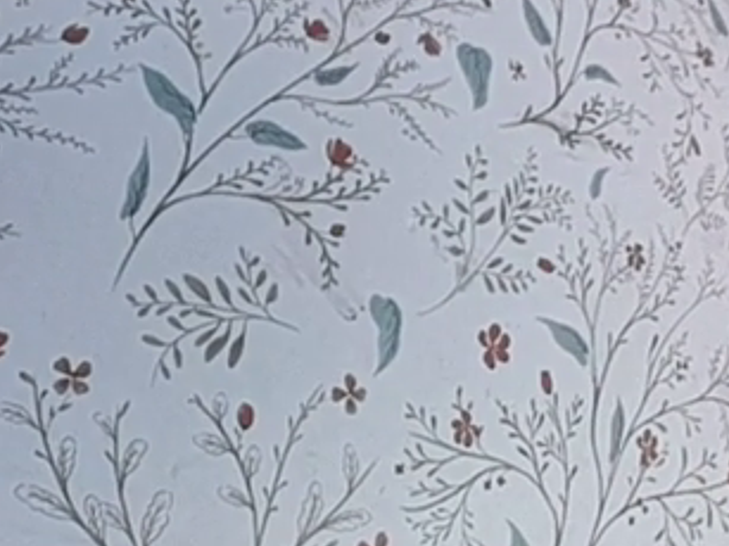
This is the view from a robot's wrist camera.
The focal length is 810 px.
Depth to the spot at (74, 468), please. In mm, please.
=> approx. 216 mm
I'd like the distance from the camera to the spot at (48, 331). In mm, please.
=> approx. 223 mm
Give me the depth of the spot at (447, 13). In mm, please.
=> approx. 349 mm
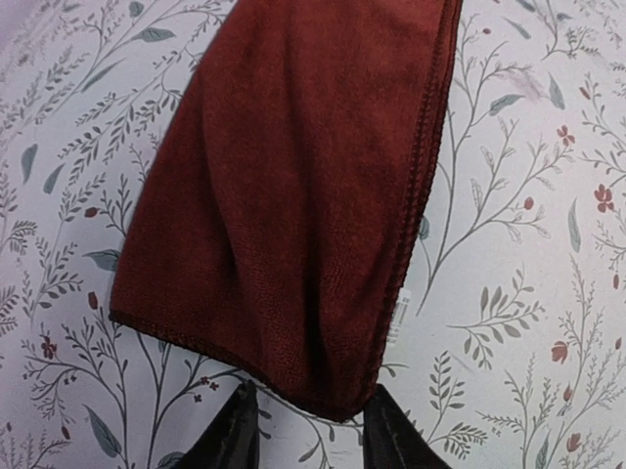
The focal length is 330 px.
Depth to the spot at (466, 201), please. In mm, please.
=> approx. 153 mm
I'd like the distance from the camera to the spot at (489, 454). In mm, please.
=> approx. 121 mm
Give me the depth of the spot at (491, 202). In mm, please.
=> approx. 152 mm
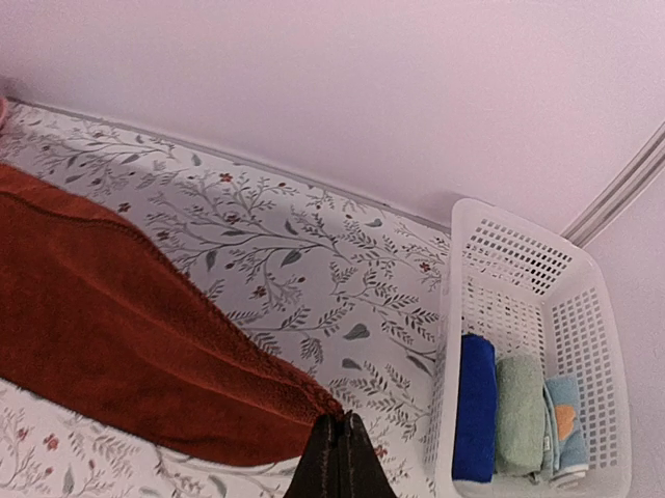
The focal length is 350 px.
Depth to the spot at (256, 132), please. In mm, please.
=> approx. 478 mm
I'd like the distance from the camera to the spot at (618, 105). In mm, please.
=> approx. 319 mm
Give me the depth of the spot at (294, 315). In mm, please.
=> approx. 379 mm
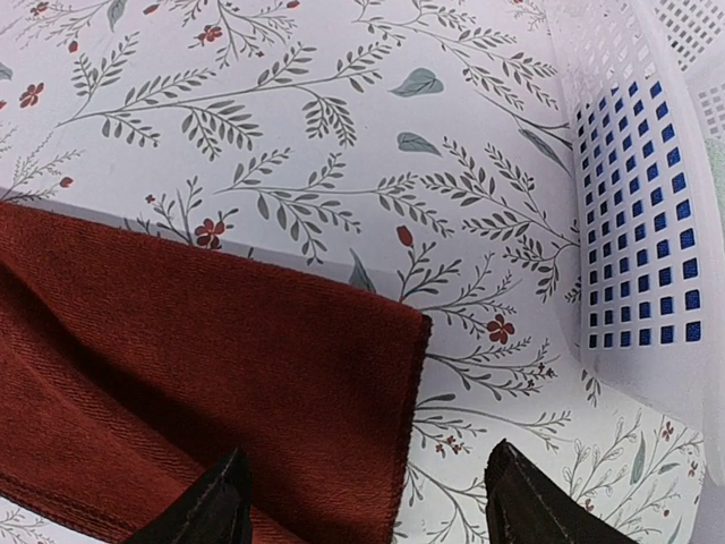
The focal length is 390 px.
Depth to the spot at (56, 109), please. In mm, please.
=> approx. 143 mm
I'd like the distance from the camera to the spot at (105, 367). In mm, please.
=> approx. 128 mm
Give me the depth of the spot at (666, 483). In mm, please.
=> approx. 186 mm
